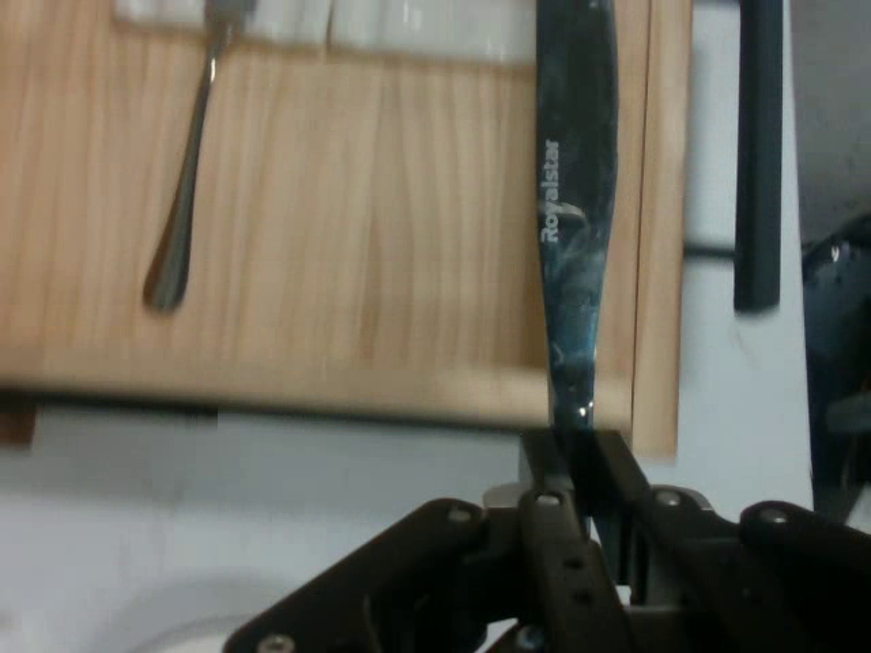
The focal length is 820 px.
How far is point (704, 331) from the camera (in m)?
0.406
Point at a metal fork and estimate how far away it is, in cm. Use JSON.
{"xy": [165, 275], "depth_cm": 40.3}
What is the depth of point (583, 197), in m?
0.176
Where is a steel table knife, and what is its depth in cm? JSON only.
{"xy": [576, 148], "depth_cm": 17.5}
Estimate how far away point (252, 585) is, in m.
0.403
